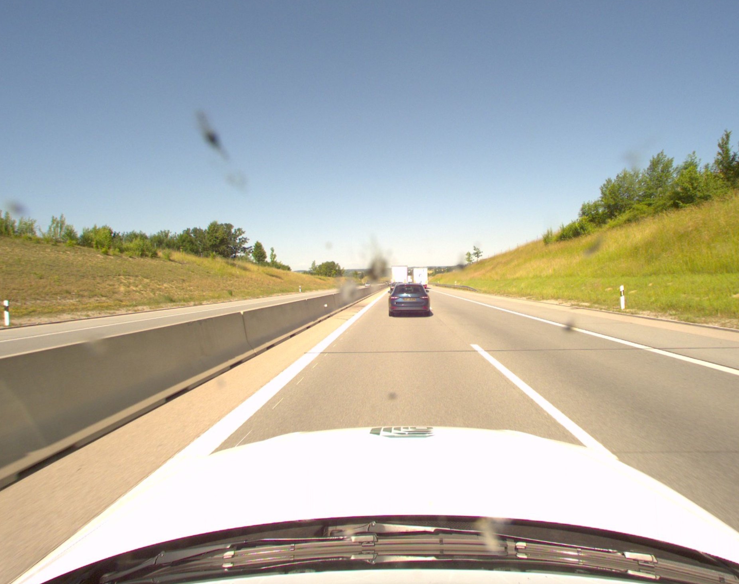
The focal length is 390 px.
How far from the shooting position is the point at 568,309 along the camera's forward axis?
18.6 meters

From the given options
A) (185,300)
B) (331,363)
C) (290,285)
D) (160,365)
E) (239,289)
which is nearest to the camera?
(160,365)

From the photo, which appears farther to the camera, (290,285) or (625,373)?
(290,285)

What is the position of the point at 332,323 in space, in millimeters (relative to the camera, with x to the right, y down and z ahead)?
(-1303, 1142, 14376)

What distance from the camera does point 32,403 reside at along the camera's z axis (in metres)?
3.84

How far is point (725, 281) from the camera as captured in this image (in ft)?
46.1

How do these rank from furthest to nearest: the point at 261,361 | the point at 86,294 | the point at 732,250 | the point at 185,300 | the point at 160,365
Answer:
the point at 185,300 → the point at 86,294 → the point at 732,250 → the point at 261,361 → the point at 160,365

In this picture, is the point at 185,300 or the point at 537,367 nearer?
the point at 537,367

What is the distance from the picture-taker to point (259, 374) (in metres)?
6.68

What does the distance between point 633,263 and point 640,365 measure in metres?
18.8

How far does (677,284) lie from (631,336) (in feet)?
32.5

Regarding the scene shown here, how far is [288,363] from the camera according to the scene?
7.33 m

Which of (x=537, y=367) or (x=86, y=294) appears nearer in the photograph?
(x=537, y=367)

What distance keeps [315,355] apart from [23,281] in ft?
83.9

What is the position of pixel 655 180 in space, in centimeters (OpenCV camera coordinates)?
(2621, -1001, 3318)

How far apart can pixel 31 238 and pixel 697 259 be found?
4756 centimetres

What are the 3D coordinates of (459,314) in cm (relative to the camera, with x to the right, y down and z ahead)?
(411, 98, 1720)

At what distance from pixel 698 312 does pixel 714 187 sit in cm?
1820

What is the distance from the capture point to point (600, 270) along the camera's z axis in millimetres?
25370

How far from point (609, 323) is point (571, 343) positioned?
17.2ft

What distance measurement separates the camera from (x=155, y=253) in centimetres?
4754

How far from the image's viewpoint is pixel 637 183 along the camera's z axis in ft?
120

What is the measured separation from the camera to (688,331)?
10358 millimetres
